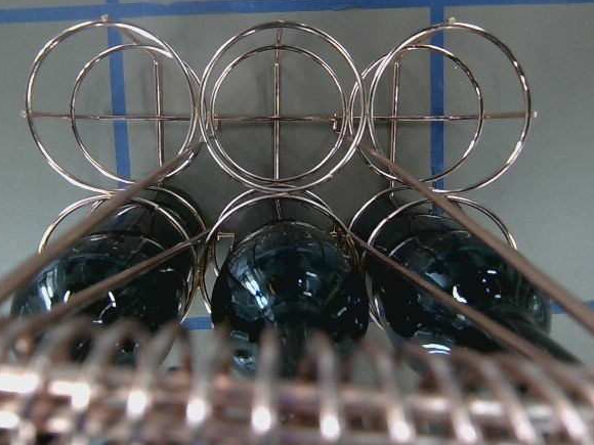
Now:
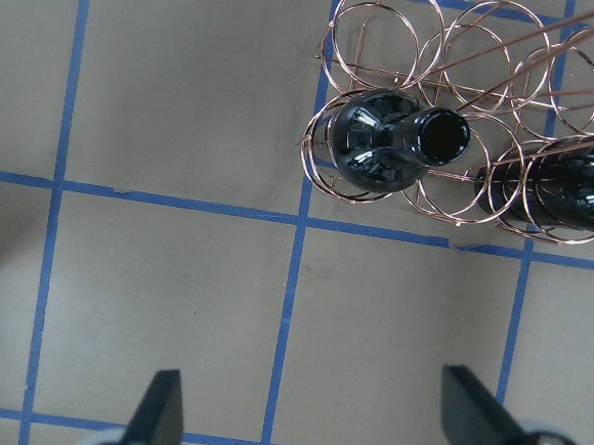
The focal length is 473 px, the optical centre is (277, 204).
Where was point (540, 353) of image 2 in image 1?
hidden
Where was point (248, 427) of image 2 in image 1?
out of view
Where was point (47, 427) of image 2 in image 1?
out of view
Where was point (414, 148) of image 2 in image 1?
moved
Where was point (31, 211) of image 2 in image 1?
out of view
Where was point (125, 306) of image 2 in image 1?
out of view
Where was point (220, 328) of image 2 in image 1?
out of view
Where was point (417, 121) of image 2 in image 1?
moved
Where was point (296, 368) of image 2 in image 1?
out of view
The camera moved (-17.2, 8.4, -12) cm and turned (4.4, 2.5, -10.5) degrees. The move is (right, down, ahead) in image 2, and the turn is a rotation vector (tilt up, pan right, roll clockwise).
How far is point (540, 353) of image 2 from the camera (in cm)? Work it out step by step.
Match in image 1: hidden, so can't triangulate
Depth ~ 50.0 cm
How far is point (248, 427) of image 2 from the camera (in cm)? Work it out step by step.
Match in image 1: out of view, so can't triangulate
Depth ~ 49.0 cm
